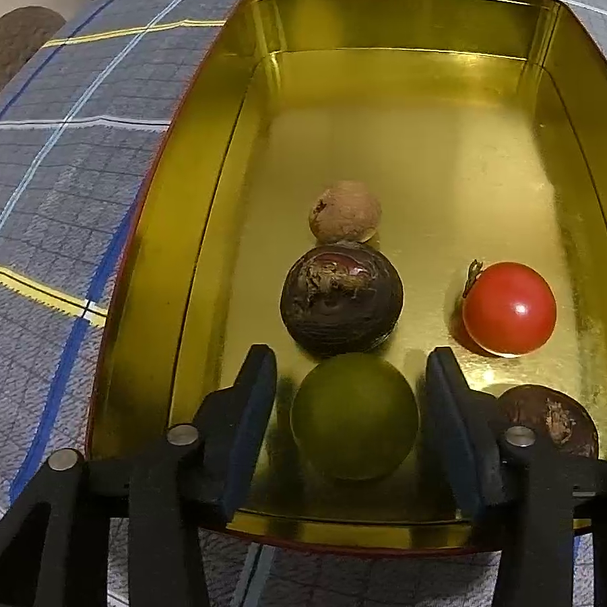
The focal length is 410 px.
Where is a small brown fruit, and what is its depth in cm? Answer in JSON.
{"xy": [345, 211], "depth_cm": 14.5}
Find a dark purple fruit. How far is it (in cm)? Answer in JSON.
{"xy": [342, 299], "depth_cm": 12.4}
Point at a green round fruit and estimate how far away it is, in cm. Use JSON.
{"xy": [354, 419], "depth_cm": 9.9}
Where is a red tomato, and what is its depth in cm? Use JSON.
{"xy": [510, 309], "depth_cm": 11.8}
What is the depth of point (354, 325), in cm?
12.3
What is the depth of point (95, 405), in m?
0.086
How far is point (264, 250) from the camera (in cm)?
16.4
